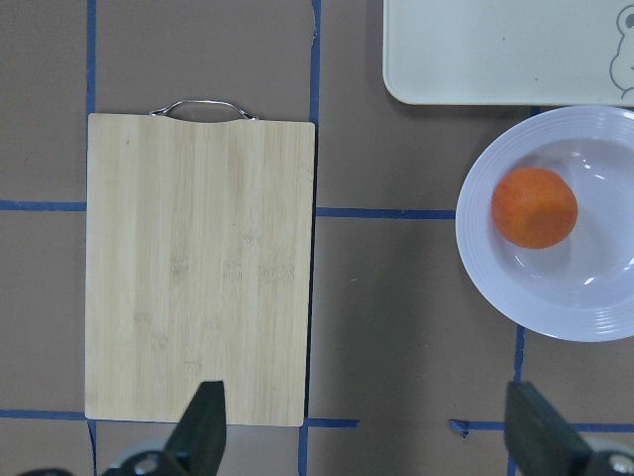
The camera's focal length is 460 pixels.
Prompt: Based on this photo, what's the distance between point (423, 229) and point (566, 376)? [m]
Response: Somewhere around 0.233m.

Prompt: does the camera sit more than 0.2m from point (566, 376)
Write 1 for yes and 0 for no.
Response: 1

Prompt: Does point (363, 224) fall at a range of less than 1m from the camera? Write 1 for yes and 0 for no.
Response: 1

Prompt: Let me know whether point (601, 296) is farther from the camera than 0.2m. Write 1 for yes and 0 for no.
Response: 1

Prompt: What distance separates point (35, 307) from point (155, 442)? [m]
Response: About 0.203m.

